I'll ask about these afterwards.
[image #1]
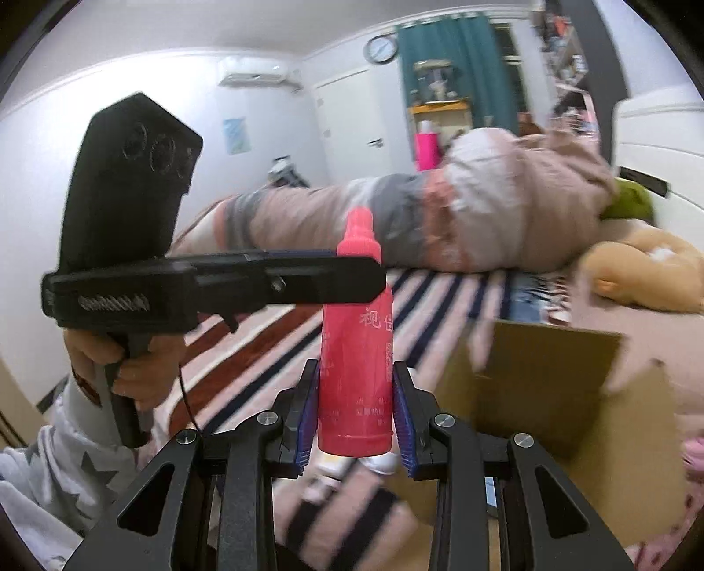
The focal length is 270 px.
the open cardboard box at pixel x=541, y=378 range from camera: 19.8 cm
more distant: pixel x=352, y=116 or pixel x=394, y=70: pixel x=352, y=116
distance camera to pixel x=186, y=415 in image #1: 37.1 cm
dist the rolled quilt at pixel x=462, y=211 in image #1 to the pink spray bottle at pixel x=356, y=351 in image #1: 55.7 cm
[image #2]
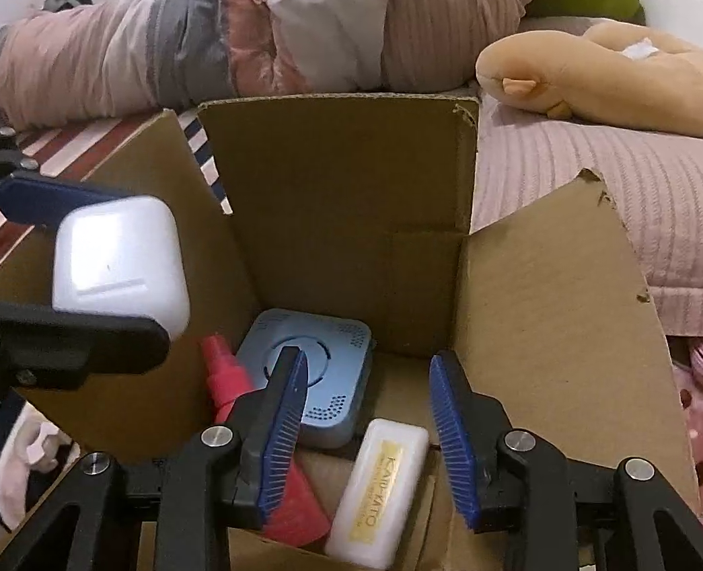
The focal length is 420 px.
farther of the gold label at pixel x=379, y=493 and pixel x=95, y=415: the gold label at pixel x=379, y=493
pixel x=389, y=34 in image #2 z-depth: 50.7 cm
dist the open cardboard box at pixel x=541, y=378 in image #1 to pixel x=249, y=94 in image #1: 336.9 cm
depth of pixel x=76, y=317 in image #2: 8.2 cm
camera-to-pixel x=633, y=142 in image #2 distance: 27.8 cm
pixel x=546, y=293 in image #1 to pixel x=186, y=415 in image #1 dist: 76.9 cm
